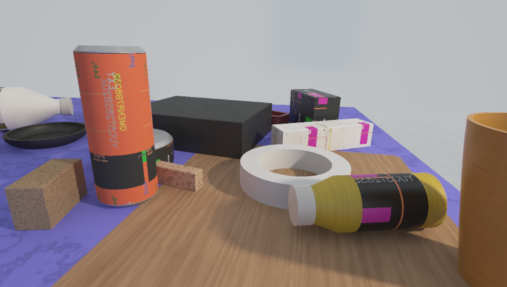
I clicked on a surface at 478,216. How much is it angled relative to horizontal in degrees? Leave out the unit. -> 81
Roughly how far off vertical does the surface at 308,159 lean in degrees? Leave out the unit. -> 0
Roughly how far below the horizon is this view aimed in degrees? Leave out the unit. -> 18
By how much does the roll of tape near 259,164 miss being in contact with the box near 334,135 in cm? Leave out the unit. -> 1.9
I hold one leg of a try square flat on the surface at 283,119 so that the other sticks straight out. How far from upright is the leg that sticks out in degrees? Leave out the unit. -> 90
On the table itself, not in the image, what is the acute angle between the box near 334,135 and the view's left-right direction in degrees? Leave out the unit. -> 20
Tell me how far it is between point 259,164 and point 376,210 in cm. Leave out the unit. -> 13.9
